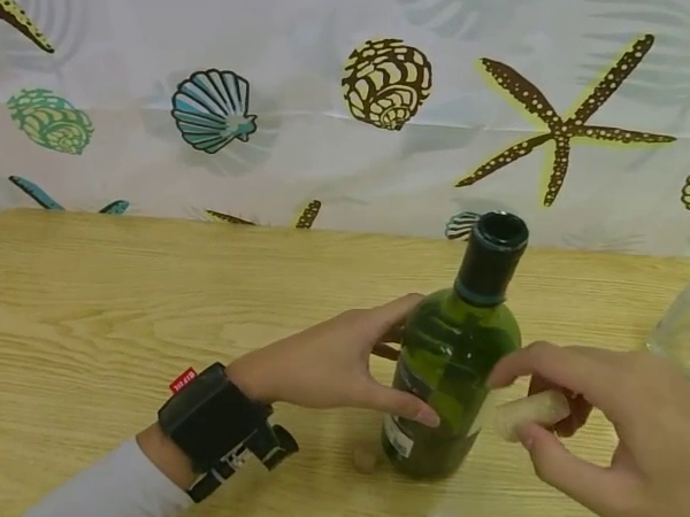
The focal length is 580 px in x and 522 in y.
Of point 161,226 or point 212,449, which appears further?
point 161,226

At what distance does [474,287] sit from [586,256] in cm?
40.6

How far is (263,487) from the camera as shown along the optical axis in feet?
1.60

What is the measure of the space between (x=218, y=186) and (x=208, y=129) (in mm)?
90

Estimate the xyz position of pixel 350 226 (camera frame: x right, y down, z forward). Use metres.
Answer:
(0.006, -0.043, 0.683)

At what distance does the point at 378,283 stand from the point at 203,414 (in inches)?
12.75

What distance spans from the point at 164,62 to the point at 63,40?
3.70 inches

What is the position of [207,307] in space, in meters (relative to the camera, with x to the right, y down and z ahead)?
(-0.146, 0.057, 0.614)

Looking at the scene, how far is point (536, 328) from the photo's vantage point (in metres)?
0.60

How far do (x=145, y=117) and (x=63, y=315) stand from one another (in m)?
0.24

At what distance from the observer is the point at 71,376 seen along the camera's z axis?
1.808 feet

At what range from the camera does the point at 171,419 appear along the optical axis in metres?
0.36

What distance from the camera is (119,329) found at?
0.59 metres

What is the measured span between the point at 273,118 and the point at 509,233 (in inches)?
13.38

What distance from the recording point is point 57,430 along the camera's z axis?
1.681 ft

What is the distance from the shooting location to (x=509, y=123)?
0.54 metres

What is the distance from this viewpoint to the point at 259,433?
0.39 meters

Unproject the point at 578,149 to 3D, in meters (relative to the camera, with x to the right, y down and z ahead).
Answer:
(0.227, -0.119, 0.561)

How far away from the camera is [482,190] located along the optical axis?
2.001 feet
